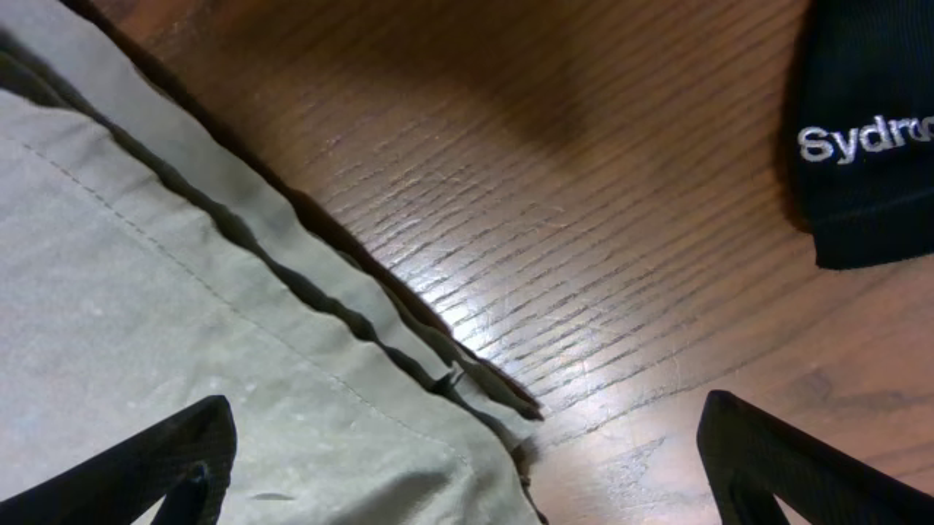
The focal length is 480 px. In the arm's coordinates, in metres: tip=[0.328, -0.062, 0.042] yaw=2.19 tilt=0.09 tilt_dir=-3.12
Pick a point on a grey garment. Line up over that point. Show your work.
Grey garment: pixel (60, 44)
Going straight down, the gripper lands at: (454, 312)
Gap right in the picture ~ -0.096 m
Gap up in the picture ~ 0.076 m
Picture right, in the arm's axes = (cos(yaw), sin(yaw)) = (cos(2.19), sin(2.19)) = (-0.580, 0.814)
Picture up, in the arm's axes = (-sin(yaw), cos(yaw)) = (-0.814, -0.580)
Move = gap right * picture right + gap up * picture up = -0.096 * (-0.580, 0.814) + 0.076 * (-0.814, -0.580) = (-0.006, -0.122) m
Target = tip + move = (0.328, -0.062) + (-0.006, -0.122) = (0.322, -0.184) m
Distance to move = sqrt((-0.006)**2 + (-0.122)**2) = 0.122 m
Lined up before the move (within 0.02 m)? 0.122 >= 0.02, so no
